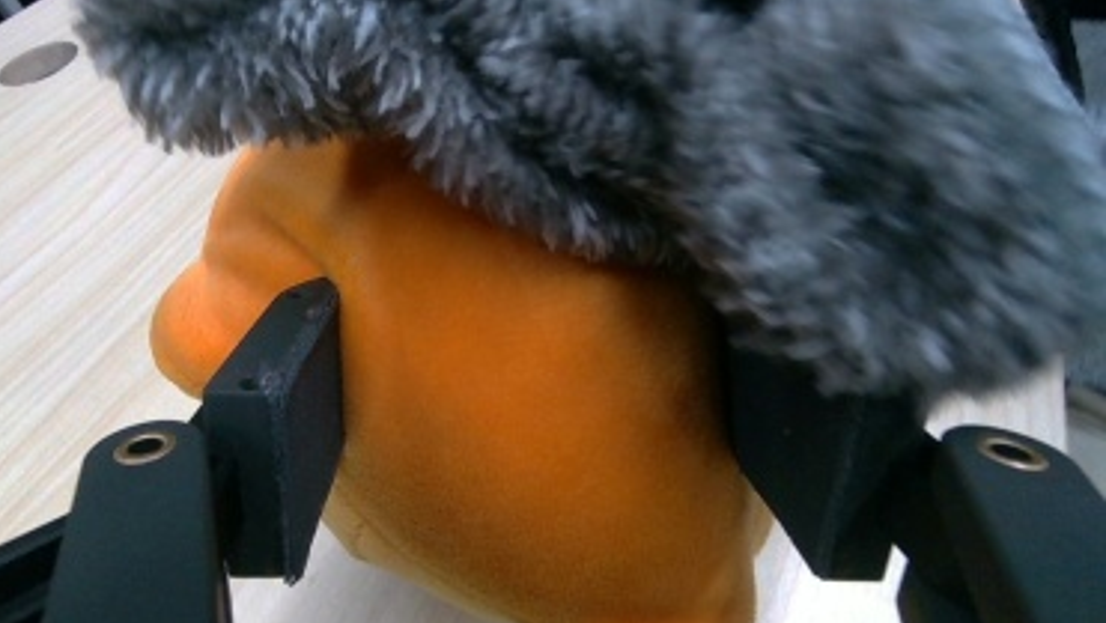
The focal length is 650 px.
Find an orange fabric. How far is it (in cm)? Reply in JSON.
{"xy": [541, 490], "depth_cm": 8.4}
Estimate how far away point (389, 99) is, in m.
0.06
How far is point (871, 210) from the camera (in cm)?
7.0
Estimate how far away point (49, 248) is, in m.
0.28
